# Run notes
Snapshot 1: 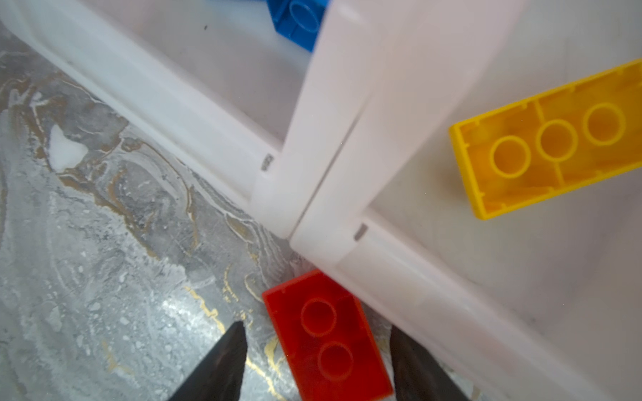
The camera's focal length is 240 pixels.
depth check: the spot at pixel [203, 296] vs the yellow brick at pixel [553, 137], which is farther The spot at pixel [203, 296]
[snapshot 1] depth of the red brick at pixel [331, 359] Approximately 9.1 cm
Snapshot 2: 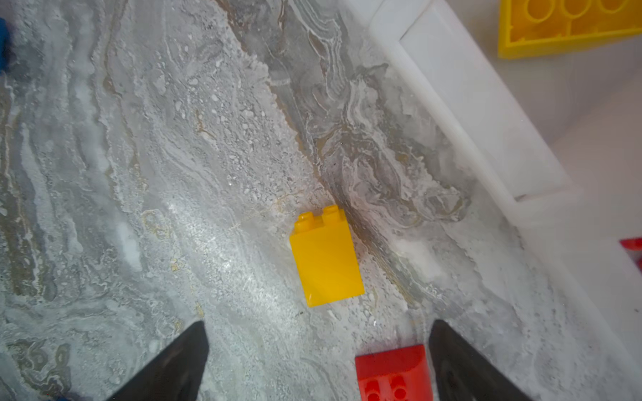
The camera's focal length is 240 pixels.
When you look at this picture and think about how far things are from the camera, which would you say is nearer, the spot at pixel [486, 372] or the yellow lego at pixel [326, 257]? The spot at pixel [486, 372]
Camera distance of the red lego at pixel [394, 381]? Approximately 15.1 cm
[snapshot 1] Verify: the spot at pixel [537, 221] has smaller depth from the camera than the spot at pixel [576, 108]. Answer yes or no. No
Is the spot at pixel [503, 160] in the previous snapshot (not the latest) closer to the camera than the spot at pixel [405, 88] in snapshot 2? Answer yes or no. Yes
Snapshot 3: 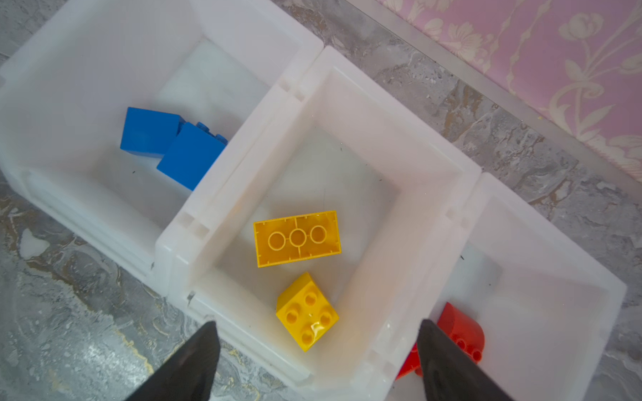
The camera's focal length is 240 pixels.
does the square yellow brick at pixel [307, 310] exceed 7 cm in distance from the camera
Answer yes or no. Yes
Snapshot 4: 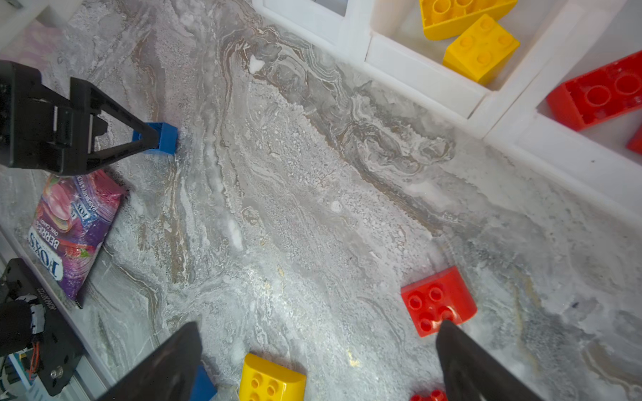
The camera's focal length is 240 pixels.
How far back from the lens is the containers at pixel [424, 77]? Approximately 17.5 cm
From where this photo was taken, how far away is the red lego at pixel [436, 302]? Approximately 18.0 cm
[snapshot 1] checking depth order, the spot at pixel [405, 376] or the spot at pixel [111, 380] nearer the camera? The spot at pixel [405, 376]
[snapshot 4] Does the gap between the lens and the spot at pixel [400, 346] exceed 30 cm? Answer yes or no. No
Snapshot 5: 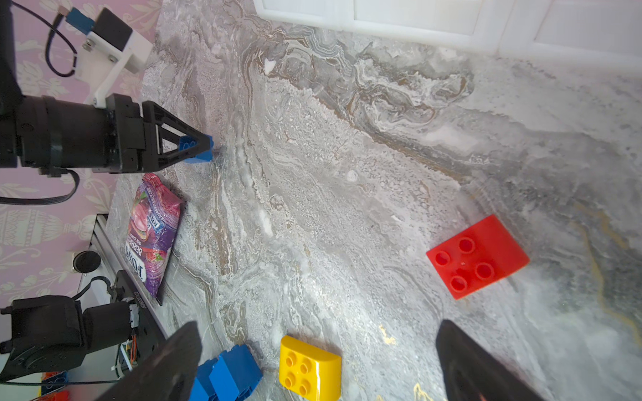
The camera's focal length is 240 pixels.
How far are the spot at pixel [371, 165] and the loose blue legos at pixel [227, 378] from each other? Approximately 24.0 cm
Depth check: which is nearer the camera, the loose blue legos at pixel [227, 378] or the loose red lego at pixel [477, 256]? The loose red lego
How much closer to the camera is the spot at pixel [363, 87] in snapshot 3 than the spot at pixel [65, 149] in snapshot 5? 5.9 cm
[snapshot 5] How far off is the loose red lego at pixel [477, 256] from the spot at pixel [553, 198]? Approximately 5.6 cm
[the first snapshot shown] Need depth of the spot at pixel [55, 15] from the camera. Approximately 7.0 cm
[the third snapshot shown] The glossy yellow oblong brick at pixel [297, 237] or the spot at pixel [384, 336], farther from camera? The glossy yellow oblong brick at pixel [297, 237]
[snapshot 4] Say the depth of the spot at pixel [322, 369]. Approximately 22.0 cm
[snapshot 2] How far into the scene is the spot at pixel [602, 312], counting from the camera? Approximately 12.1 cm
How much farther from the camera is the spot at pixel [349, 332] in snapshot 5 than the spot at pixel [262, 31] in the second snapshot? 6.9 cm
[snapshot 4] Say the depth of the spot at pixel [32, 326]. Approximately 31.6 cm
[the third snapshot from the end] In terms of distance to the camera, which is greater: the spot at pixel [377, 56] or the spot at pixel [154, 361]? The spot at pixel [377, 56]
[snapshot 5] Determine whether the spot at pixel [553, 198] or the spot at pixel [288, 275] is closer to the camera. The spot at pixel [553, 198]
